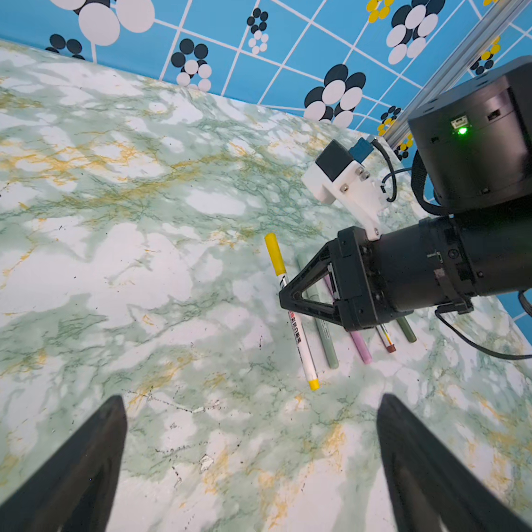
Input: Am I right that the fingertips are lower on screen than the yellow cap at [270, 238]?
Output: Yes.
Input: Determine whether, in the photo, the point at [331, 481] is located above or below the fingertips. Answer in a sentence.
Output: The point at [331, 481] appears below the fingertips in the photo.
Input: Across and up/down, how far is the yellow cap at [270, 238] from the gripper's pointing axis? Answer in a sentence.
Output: It's 28 millimeters right and 79 millimeters down in the gripper's frame.
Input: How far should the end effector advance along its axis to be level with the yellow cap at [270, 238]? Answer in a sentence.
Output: It's 254 millimeters.
